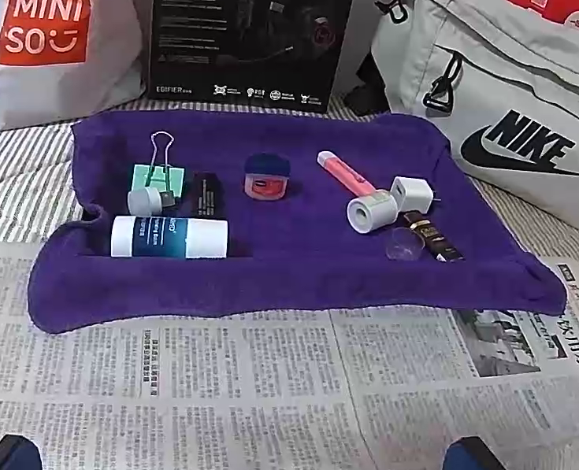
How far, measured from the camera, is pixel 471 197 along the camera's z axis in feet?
1.396

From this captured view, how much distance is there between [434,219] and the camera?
0.427 m

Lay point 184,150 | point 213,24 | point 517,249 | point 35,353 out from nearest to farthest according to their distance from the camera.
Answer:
1. point 35,353
2. point 517,249
3. point 184,150
4. point 213,24

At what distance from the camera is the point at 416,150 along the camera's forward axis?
48.6 centimetres

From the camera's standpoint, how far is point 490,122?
47.3 centimetres

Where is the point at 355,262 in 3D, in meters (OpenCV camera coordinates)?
(0.043, 0.017, 0.310)

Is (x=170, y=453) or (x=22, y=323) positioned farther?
(x=22, y=323)

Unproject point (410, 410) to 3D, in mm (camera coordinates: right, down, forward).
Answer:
(75, 104, 273)

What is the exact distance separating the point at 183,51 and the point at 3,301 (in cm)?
33.7

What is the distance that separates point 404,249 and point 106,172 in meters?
0.242

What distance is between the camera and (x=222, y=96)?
53.8 cm

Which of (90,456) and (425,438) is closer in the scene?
(90,456)

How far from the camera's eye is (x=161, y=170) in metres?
0.379

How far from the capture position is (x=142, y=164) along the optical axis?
41.4cm

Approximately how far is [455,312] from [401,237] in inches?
3.15

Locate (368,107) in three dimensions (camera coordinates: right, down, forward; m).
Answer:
(0.100, -0.162, 0.592)

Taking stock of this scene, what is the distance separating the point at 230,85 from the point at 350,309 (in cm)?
31.8

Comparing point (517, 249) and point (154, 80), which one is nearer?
point (517, 249)

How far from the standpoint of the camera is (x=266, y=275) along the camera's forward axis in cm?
29.5

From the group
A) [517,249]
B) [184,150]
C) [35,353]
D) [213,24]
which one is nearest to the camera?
[35,353]

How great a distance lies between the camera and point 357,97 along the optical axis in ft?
1.959

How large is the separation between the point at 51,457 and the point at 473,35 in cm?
52.3

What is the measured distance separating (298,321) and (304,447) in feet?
0.301
